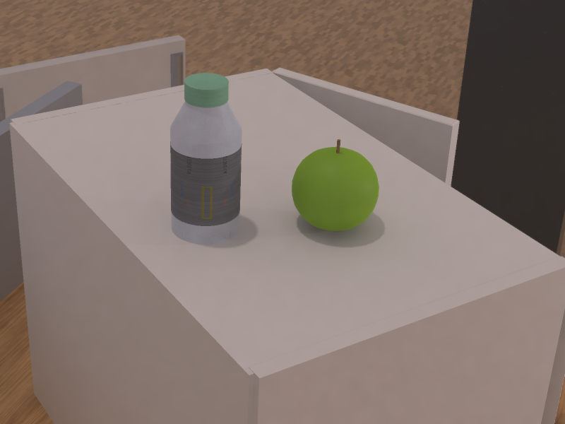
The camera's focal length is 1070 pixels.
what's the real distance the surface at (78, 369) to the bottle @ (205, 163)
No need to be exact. 11 inches.
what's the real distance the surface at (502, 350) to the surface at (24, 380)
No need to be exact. 21 inches.
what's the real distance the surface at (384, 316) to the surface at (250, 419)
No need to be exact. 4 inches.
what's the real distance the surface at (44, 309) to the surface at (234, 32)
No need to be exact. 149 inches.
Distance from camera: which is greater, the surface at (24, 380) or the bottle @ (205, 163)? The surface at (24, 380).
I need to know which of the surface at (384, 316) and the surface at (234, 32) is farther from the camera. The surface at (234, 32).
